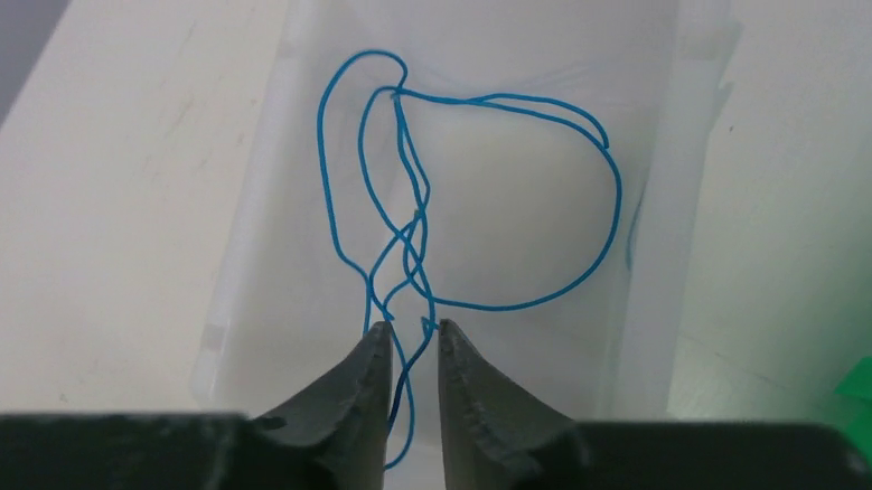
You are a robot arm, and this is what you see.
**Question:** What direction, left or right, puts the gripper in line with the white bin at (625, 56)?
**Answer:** From what I can see, right.

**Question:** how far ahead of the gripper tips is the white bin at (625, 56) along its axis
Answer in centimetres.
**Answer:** Estimated 10.3 centimetres.

